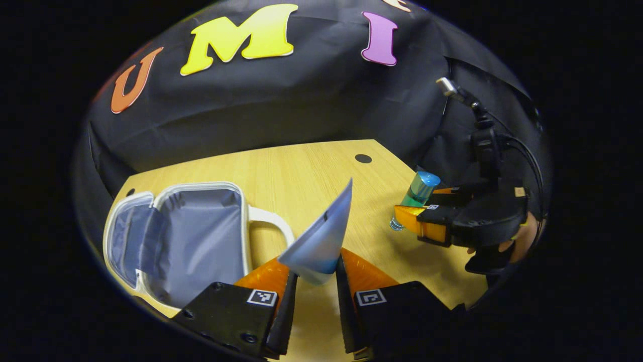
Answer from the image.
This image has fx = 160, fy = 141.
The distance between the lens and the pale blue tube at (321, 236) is 0.091 meters.
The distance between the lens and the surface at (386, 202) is 0.347 meters.
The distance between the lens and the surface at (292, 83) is 0.378 meters.
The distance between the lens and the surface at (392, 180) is 0.420 meters.
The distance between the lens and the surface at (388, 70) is 0.408 meters.
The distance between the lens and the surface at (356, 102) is 0.486 meters.
